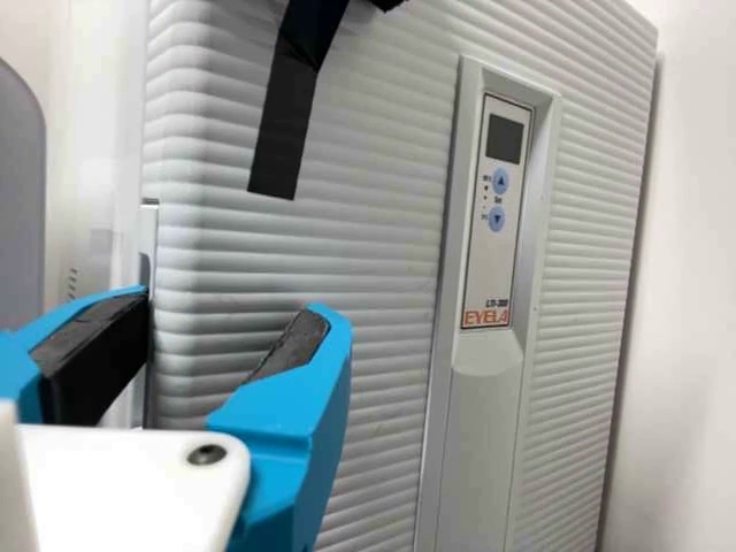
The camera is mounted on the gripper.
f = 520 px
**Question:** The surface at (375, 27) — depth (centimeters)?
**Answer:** 13.1 centimeters.

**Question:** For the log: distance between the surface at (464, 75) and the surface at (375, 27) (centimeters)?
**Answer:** 3.3 centimeters.

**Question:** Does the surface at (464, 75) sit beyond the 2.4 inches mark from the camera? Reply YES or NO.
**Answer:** YES.

